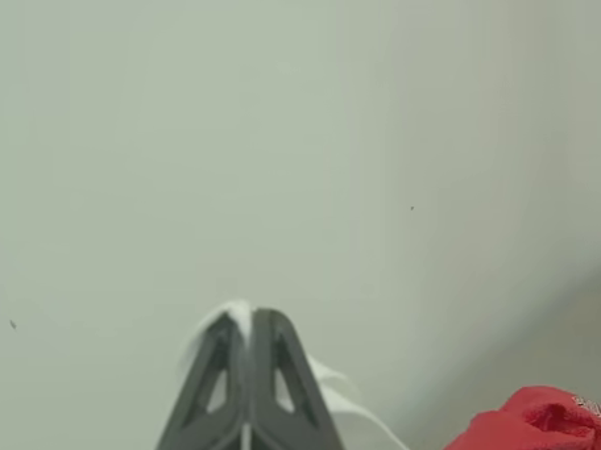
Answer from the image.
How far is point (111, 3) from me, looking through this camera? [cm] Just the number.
60.6
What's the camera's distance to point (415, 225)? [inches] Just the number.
36.6
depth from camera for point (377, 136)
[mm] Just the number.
872
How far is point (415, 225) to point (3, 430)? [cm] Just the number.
61.3
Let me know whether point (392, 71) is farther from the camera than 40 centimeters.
yep
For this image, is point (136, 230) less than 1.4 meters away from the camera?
yep
